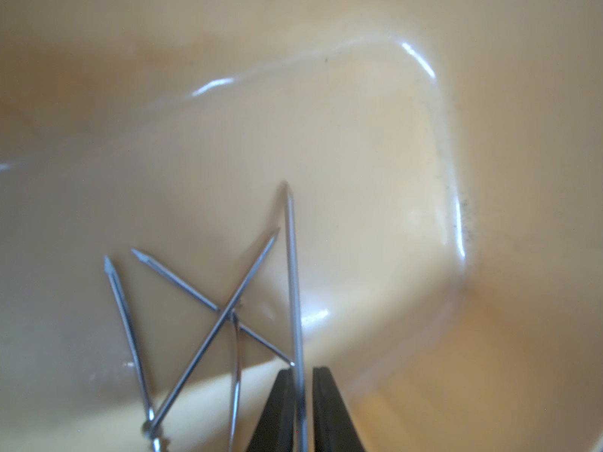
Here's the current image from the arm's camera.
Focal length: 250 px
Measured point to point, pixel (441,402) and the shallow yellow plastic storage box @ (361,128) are 4 inches apart.
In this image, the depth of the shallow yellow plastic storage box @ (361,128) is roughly 4 inches.
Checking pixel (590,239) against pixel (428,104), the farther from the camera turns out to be pixel (428,104).
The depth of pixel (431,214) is 5 inches.
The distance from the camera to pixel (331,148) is 4 inches.
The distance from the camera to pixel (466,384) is 4 inches.
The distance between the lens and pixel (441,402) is 4 inches.
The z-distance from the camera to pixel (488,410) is 4 inches.
